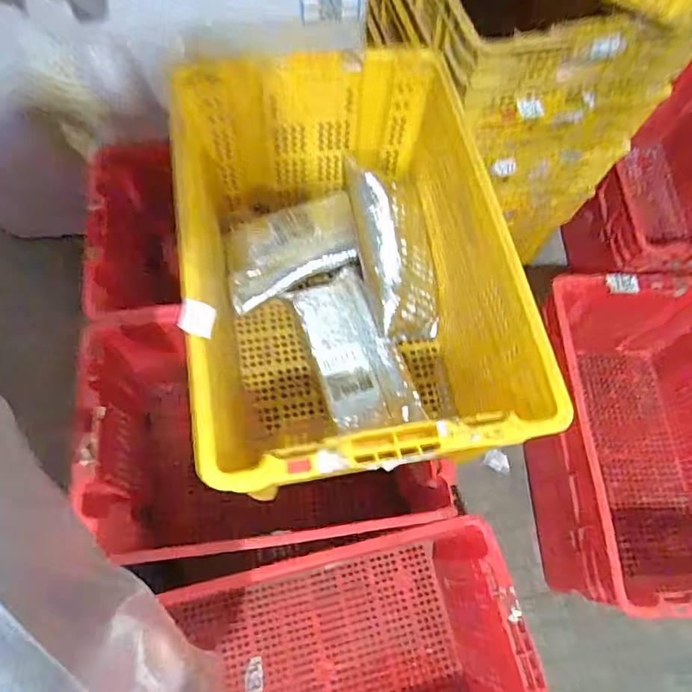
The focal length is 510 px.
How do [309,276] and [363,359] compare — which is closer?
[363,359]

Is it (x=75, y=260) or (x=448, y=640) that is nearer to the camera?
(x=448, y=640)

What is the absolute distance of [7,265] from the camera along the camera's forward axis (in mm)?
1312

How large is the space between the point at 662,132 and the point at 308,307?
1227 millimetres

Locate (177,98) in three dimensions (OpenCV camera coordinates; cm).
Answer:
(-24.3, -35.7, 73.3)

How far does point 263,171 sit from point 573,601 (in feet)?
3.38

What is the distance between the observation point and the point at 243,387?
848 millimetres

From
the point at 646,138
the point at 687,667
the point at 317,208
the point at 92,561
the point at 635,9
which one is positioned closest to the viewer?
the point at 92,561

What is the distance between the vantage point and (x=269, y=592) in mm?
998

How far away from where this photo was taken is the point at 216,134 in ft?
2.60

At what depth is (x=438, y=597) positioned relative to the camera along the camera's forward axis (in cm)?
99.0

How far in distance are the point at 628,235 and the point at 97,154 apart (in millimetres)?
1135

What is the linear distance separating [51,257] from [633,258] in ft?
4.55

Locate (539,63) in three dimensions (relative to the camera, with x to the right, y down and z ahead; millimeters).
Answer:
(278, -405, 729)

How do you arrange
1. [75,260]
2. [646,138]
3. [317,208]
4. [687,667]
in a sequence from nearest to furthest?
[317,208] → [687,667] → [75,260] → [646,138]

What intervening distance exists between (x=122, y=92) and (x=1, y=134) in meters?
0.30

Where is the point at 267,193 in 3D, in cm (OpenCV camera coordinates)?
(-14.4, -27.8, 92.9)

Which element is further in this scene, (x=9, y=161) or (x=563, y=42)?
(x=9, y=161)

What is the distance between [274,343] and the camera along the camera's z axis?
0.88 meters

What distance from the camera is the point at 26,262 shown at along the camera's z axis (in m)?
1.31

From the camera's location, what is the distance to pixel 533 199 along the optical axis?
1.02m

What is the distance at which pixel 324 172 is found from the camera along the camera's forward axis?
0.91m

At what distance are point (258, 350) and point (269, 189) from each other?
0.956ft
